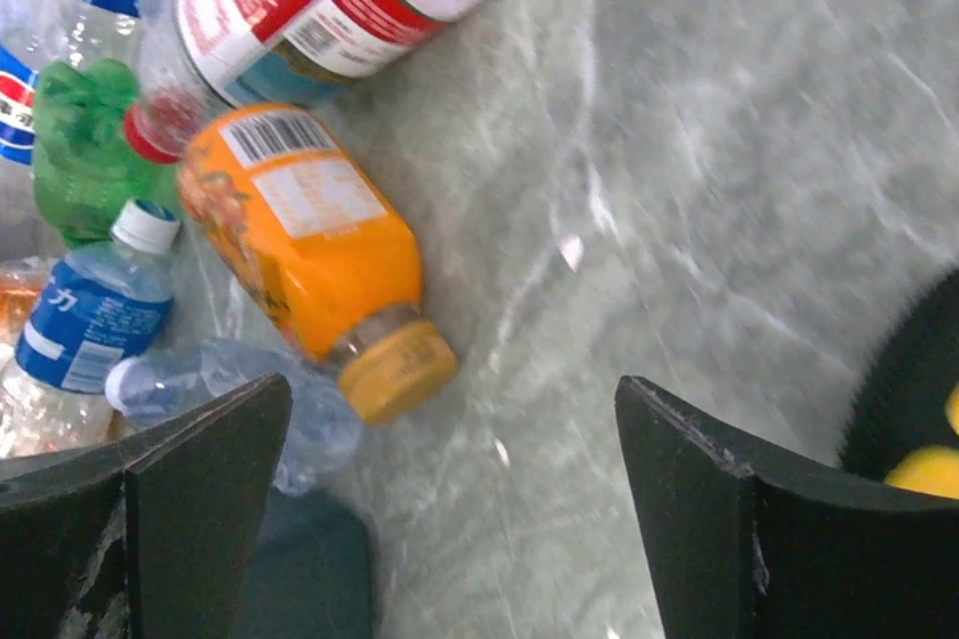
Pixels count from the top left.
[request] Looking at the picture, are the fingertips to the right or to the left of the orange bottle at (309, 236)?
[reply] Right
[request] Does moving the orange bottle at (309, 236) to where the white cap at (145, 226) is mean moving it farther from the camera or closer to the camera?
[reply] Farther
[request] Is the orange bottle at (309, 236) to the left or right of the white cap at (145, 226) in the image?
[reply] Right
